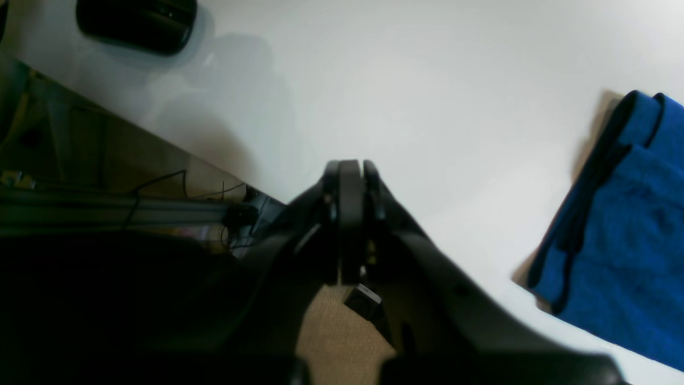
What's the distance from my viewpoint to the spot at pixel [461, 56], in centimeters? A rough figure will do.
About 21 cm.

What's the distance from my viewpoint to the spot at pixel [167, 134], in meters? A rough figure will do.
About 0.25 m.

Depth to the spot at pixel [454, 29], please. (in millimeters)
About 218 mm.

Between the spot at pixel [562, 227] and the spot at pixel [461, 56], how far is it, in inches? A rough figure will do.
About 5 in.

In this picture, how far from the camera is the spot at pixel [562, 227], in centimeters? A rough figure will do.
About 19 cm.

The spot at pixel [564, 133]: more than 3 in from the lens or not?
Yes.

